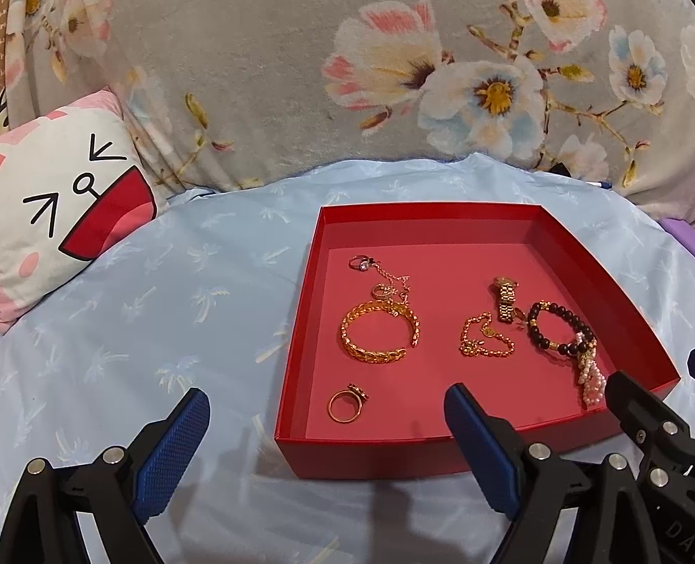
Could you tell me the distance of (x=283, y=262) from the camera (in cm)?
31.8

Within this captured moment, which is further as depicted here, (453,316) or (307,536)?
(453,316)

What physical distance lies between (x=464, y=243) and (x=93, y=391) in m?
0.381

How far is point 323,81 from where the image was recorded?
0.402 metres

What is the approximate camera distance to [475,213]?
30.3cm

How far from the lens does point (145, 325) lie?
25.0 centimetres

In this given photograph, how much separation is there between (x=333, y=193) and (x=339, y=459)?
36.7cm

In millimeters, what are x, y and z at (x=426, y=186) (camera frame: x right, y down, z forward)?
(109, -131, 411)

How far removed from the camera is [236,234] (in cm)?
36.3

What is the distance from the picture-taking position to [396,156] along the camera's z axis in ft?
1.616

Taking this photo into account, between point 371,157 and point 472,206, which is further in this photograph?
point 371,157

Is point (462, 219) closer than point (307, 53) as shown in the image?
Yes

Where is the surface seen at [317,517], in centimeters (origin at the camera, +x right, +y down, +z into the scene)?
(-1.3, 11.4, 12.2)

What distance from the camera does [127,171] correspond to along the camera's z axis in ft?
1.296

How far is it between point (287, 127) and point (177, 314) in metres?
0.346

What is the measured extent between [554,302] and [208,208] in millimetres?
452

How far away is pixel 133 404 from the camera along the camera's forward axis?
176mm

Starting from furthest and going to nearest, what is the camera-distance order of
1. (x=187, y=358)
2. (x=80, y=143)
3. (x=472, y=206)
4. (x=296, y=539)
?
(x=80, y=143) > (x=472, y=206) > (x=187, y=358) > (x=296, y=539)

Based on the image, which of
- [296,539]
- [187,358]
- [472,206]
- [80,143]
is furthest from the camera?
[80,143]

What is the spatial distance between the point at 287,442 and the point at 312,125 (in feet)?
1.528

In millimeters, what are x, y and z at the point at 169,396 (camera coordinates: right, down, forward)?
(-124, 79, 185)

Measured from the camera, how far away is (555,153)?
446 mm

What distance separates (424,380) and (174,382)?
17.5cm
